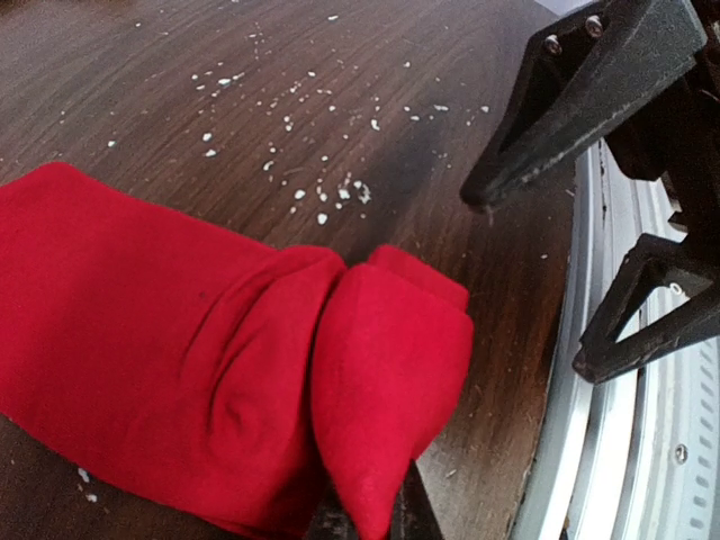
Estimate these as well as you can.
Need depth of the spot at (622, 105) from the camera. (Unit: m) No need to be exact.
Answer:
Roughly 0.07 m.
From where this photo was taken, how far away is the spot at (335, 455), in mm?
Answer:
Estimated at 75 mm.
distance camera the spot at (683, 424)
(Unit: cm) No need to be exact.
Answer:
It's roughly 14 cm from the lens.
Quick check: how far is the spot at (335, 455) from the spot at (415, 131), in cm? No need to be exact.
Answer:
~15 cm
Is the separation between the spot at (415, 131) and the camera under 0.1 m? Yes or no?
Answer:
no
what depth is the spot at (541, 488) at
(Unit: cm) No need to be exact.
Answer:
Roughly 11 cm.
